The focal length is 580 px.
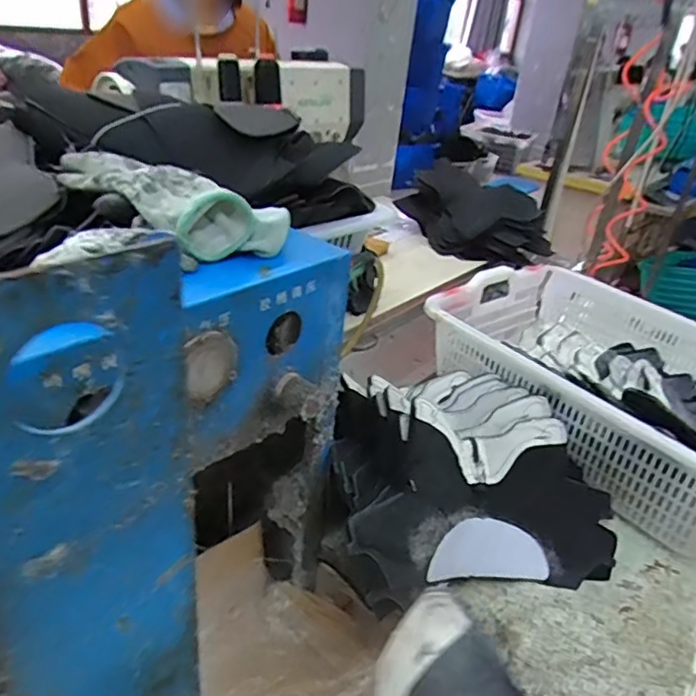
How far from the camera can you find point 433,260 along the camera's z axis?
1543 mm

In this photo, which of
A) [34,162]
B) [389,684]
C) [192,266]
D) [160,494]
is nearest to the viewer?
[160,494]

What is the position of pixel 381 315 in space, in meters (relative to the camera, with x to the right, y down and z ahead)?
(0.069, -0.066, 1.183)

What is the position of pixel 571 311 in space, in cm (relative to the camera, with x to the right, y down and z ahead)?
(45.2, -7.3, 117.8)

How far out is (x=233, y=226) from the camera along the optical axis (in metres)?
0.465

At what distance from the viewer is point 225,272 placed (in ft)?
1.457

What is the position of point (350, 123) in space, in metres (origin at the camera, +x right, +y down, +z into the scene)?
(0.006, -0.510, 1.320)

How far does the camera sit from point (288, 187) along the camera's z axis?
573 millimetres

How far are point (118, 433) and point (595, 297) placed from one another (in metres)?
1.122

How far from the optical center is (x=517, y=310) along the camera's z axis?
1.098 meters

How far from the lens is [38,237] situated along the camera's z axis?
446mm

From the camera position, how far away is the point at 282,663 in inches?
25.46

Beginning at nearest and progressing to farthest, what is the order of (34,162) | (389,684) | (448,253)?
(389,684) → (34,162) → (448,253)

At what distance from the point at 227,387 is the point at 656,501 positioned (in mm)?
577

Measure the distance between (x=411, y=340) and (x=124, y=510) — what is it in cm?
103.1

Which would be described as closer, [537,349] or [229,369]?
[229,369]

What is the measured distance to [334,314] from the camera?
1.717 feet

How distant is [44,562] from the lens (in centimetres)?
13.4

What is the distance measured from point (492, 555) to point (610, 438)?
0.222 metres

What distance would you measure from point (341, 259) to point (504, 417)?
0.327m

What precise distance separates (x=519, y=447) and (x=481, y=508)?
0.284 feet

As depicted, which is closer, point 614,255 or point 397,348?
point 397,348
